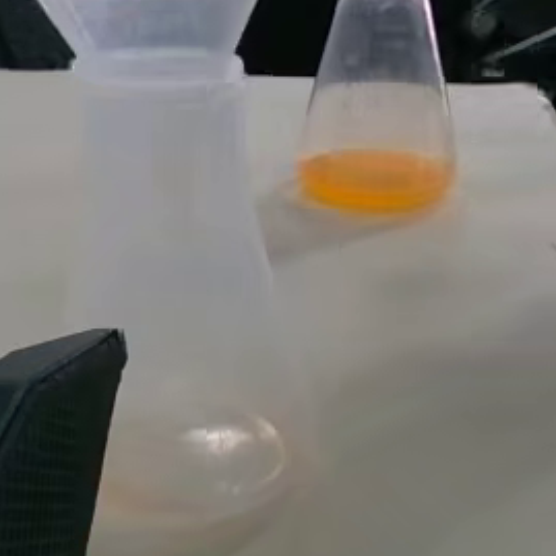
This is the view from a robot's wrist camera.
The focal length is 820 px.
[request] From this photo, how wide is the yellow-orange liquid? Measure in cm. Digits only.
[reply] 3.9
